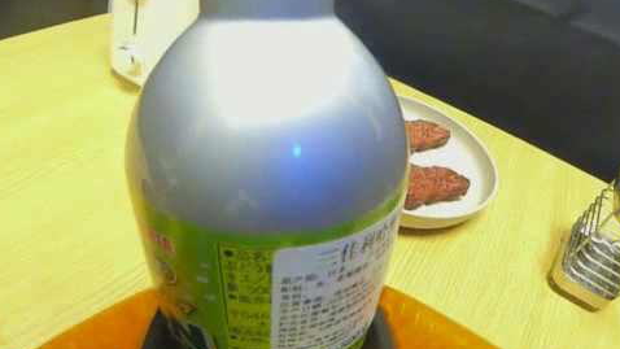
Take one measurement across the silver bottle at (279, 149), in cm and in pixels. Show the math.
Real size: about 5.7 cm
Edges: (129, 180), (404, 124)
Size in pixels = sqrt((404 - 129)^2 + (180 - 124)^2) = 281 px
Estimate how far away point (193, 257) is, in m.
0.08
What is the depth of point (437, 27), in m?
0.60
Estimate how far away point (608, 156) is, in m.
0.48
